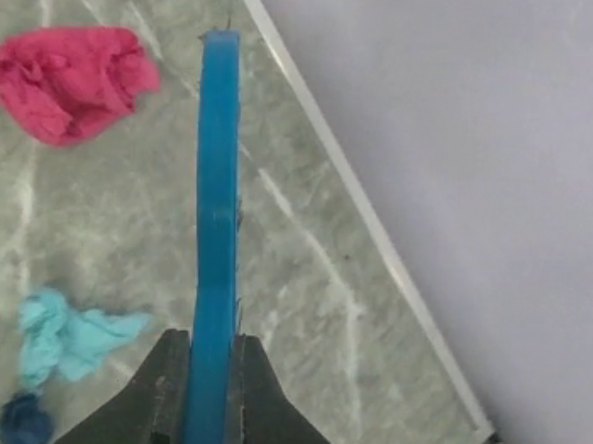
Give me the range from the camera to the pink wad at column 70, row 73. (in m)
0.333 meters

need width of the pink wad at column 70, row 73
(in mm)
68 millimeters

